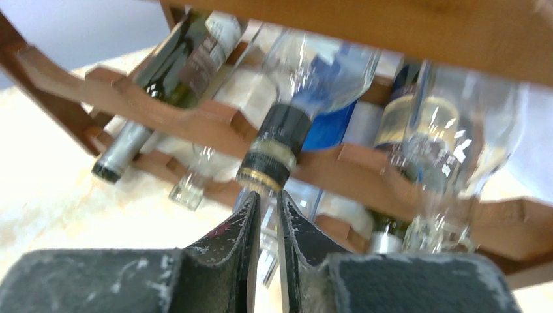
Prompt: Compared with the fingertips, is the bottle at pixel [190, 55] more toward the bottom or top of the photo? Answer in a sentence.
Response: The bottle at pixel [190, 55] is closer to the top edge than the fingertips.

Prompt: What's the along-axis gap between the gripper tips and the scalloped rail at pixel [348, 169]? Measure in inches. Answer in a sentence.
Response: In the gripper's forward direction, the gap from the tips to the scalloped rail at pixel [348, 169] measures 0.7 in.

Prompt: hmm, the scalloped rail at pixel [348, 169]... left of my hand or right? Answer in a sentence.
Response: Relative to the gripper, the scalloped rail at pixel [348, 169] is on the right.

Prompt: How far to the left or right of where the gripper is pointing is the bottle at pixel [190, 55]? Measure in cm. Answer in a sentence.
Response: The off-center distance of the bottle at pixel [190, 55] from the gripper centerline is 9.8 cm to the left.

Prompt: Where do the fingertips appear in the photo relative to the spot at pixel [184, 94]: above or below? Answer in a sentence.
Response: The fingertips appear below the spot at pixel [184, 94] in the photo.

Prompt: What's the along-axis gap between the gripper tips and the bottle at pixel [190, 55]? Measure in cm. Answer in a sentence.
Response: The forward offset of the bottle at pixel [190, 55] from the gripper's fingertips along the gripper's axis is 23.0 cm.

